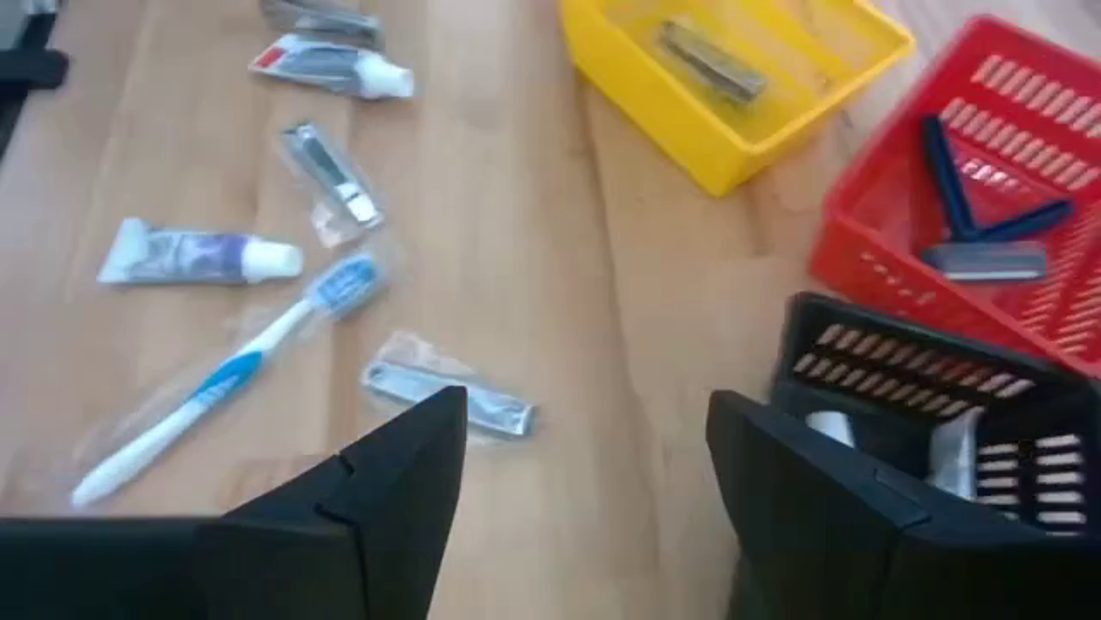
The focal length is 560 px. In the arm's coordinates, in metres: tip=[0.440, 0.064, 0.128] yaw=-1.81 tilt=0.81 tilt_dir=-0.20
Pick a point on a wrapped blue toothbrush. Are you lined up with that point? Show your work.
Wrapped blue toothbrush: at (226, 388)
Where the gripper would land if it went straight down: (584, 499)
Gap right in the picture ≈ -0.159 m
Gap up in the picture ≈ 0.045 m
Picture right, in the arm's axes = (cos(yaw), sin(yaw)) = (cos(-1.81), sin(-1.81)) = (-0.237, -0.972)
Picture up, in the arm's axes = (-sin(yaw), cos(yaw)) = (0.972, -0.237)
Move = gap right × picture right + gap up × picture up = -0.159 × (-0.237, -0.972) + 0.045 × (0.972, -0.237) = (0.081, 0.144) m
Goal = tip + move = (0.440, 0.064) + (0.081, 0.144) = (0.521, 0.208) m
Length of the move = √(0.081² + 0.144²) = 0.165 m
Lined up (within 0.02 m)? 0.165 ≥ 0.02, so no
